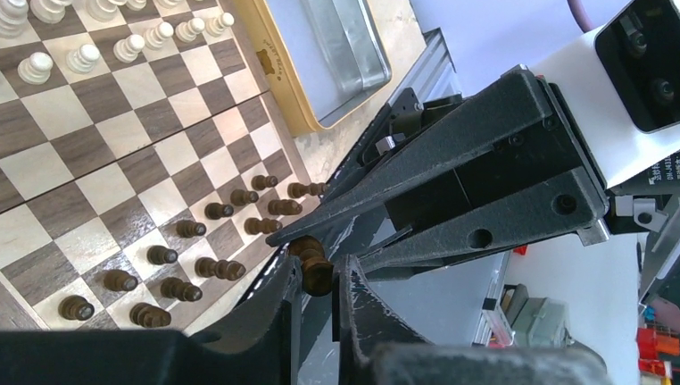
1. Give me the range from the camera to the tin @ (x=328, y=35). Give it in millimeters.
approx. 527 millimeters
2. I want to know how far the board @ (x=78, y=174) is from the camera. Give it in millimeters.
approx. 265 millimeters
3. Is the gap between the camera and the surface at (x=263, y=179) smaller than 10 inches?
no
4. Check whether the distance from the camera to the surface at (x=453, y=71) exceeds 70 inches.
no
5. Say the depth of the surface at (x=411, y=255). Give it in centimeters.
approx. 15.6 centimeters
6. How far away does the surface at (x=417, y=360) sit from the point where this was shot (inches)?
approx. 1.3 inches
